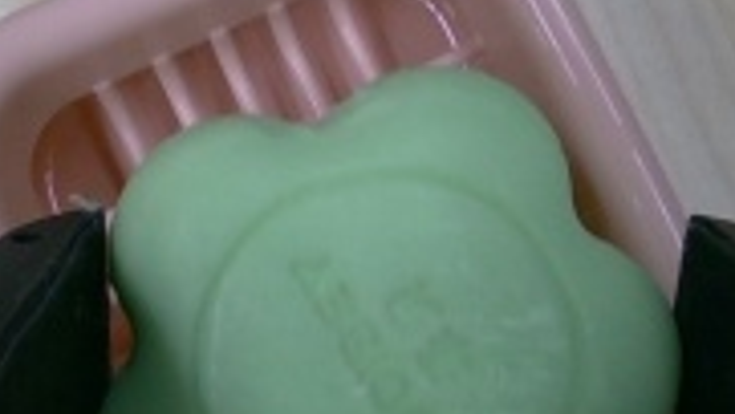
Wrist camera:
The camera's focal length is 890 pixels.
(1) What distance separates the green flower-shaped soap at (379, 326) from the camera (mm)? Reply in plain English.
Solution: Estimated at 88 millimetres.
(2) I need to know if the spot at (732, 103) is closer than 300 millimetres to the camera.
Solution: Yes
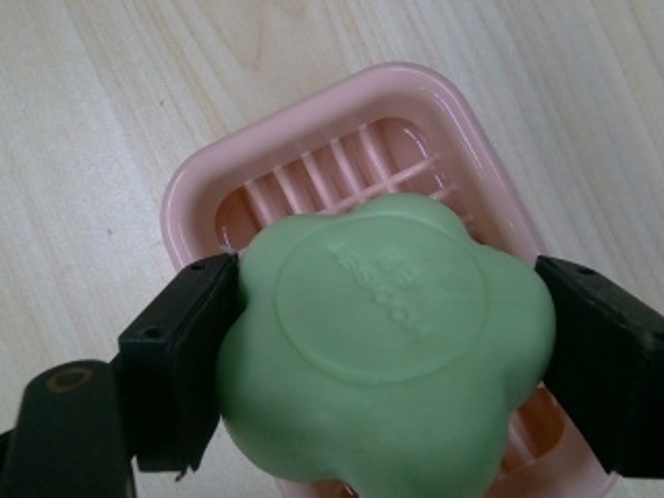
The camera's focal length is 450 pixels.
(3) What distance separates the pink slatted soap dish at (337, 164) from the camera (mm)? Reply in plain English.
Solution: Estimated at 133 millimetres.
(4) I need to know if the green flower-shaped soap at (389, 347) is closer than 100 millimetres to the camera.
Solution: Yes
